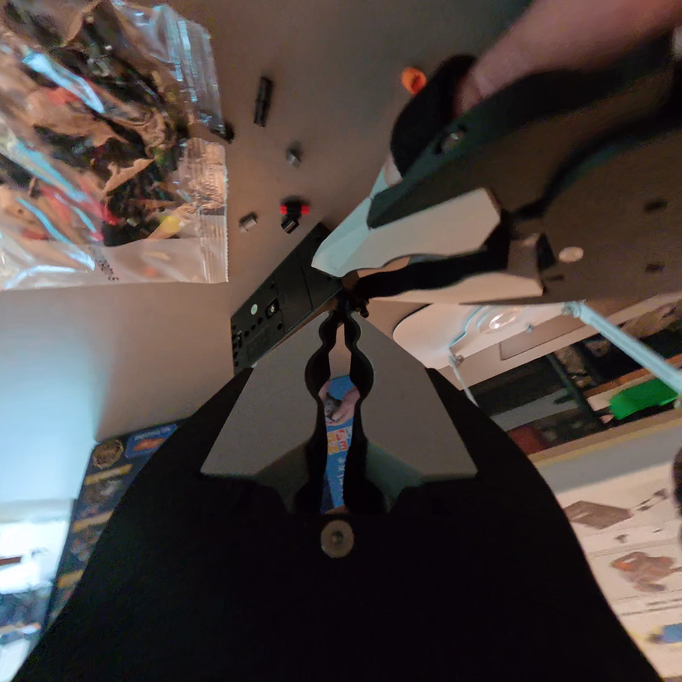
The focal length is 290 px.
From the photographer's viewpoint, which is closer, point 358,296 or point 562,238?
point 562,238

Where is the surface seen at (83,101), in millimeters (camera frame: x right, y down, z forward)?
(-90, -83, 100)

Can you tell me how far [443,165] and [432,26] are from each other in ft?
0.314

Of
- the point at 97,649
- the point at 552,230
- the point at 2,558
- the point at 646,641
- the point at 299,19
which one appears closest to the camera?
the point at 97,649

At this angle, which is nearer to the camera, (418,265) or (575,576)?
(575,576)

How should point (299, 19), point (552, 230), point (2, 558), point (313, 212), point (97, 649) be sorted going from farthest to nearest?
1. point (2, 558)
2. point (313, 212)
3. point (299, 19)
4. point (552, 230)
5. point (97, 649)

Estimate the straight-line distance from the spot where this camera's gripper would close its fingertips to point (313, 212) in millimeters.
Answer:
66

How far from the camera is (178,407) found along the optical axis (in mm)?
321

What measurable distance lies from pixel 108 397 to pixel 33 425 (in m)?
0.082

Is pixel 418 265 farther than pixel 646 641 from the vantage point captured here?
No

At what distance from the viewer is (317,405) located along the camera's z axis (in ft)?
0.264

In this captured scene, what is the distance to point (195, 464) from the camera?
6.5 centimetres

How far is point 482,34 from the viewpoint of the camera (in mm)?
122

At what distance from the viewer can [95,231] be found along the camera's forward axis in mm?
133

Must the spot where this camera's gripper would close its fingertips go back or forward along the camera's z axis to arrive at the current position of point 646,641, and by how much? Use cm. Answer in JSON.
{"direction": "forward", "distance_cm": 9.9}

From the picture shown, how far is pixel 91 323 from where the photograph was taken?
0.195 m

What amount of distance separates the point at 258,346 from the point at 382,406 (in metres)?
0.123

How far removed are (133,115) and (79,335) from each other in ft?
0.539

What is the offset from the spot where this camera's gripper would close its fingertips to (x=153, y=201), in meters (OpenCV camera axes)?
(-0.087, -0.050, -0.020)

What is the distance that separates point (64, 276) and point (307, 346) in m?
0.148

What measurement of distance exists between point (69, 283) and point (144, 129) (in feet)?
0.342

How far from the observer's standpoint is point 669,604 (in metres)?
0.232

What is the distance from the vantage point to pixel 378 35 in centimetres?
11.5

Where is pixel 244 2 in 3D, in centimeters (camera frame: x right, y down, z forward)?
(-3.3, -11.7, 9.9)

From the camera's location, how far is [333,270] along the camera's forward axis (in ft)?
0.473

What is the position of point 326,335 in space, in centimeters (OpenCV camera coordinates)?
(-0.6, -0.2, 11.5)

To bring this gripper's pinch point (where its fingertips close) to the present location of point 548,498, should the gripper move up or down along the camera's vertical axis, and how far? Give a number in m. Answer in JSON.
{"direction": "down", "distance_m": 0.048}
